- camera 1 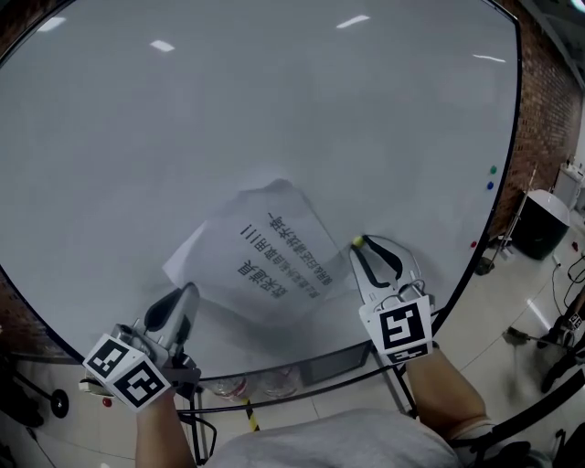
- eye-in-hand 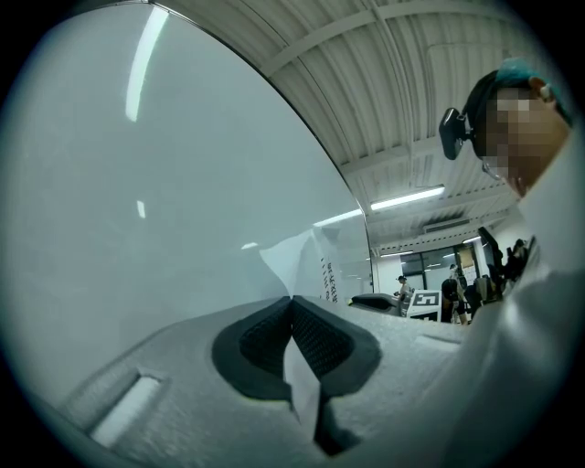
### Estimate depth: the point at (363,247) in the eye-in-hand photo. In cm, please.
59.4 cm.

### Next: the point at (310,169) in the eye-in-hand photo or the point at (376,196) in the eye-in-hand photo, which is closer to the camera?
The point at (310,169) in the eye-in-hand photo.

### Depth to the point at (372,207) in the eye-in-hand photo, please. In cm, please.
218.5 cm.

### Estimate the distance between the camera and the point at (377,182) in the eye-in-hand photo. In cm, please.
222.1 cm.

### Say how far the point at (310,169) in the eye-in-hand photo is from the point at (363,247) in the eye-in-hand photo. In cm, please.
46.0 cm.

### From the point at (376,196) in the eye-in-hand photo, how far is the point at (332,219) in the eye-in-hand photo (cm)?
285.3 cm.

